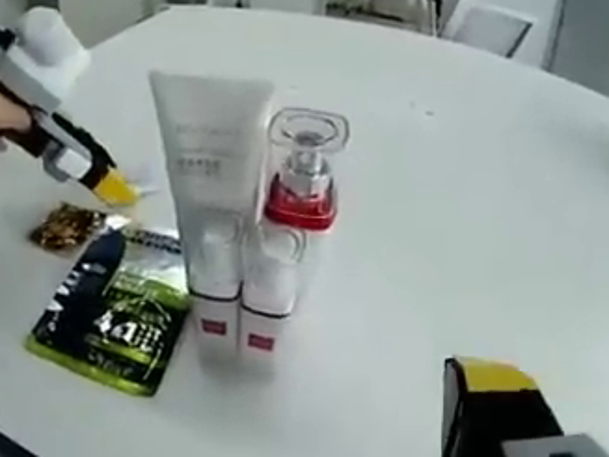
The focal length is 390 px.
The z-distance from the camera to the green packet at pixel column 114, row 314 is 271 mm.
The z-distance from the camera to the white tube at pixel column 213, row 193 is 201 mm.
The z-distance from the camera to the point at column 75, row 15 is 2266 mm.
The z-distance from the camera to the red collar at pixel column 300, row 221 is 200 mm.
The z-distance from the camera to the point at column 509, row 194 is 462 mm.
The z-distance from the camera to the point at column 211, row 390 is 245 mm.
